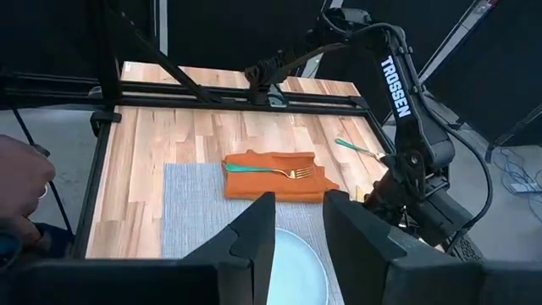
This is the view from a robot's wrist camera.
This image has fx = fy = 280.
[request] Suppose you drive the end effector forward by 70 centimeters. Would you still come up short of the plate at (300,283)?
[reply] no
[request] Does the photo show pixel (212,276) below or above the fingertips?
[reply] below
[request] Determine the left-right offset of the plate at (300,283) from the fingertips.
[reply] right by 0.04 meters
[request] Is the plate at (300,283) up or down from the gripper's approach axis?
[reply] down
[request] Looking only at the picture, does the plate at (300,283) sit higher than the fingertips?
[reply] no
